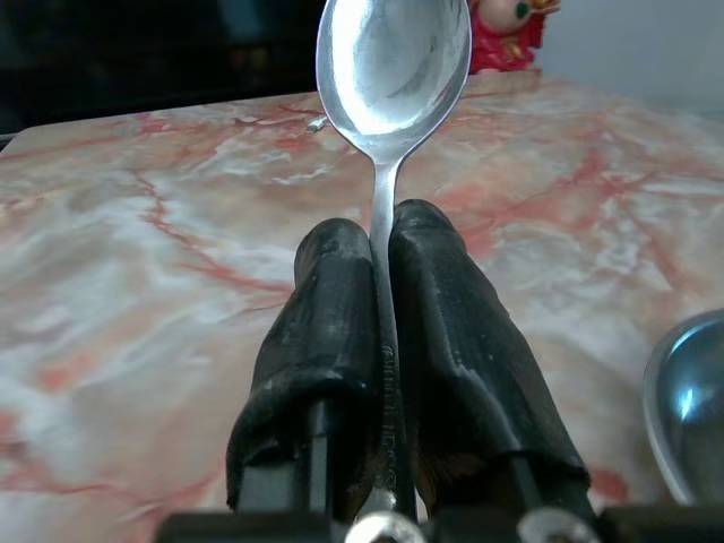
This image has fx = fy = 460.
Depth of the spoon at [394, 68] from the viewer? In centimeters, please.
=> 11.8 centimeters
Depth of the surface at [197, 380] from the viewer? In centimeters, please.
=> 24.2 centimeters
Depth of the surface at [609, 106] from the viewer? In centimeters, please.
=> 66.0 centimeters
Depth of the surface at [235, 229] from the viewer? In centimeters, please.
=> 37.6 centimeters
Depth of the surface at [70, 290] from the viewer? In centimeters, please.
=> 31.3 centimeters
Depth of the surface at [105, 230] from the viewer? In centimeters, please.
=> 38.3 centimeters
